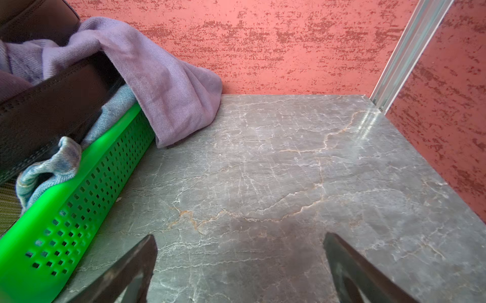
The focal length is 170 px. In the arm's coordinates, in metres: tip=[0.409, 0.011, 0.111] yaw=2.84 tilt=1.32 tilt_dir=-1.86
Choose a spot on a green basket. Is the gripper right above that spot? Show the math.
Green basket: pixel (44, 244)
Going straight down, the gripper lands at: (244, 293)
Offset right in the image ~ -0.159 m
Offset up in the image ~ 0.016 m
Image right, in the arm's axes = (cos(yaw), sin(yaw)) = (cos(2.84), sin(2.84)) = (-0.955, 0.297)
Image up, in the arm's axes = (-sin(yaw), cos(yaw)) = (-0.297, -0.955)
Move = offset right * image right + offset up * image up = -0.159 * (-0.955, 0.297) + 0.016 * (-0.297, -0.955) = (0.147, -0.063) m
Target = tip + move = (0.409, 0.011) + (0.147, -0.063) = (0.556, -0.052) m
Length of the move = sqrt(0.147**2 + (-0.063)**2) = 0.160 m
Lined up (within 0.02 m)? 0.160 >= 0.02, so no
